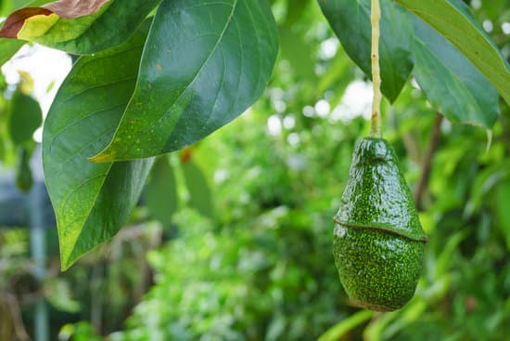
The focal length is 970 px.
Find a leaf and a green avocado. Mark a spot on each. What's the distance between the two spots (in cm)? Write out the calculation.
Leaf: pixel (85, 136), depth ≈ 65.5 cm
Green avocado: pixel (377, 230), depth ≈ 65.1 cm
Difference across the image ≈ 20.7 cm
Depth difference = 65.5 − 65.1 = 0.4 cm
Straight-line distance = √(difference across the image² + depth difference²) = √(20.7² + 0.4²) = 20.7 cm
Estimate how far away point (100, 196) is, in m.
0.663
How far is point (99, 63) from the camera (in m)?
0.659
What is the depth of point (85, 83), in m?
0.658
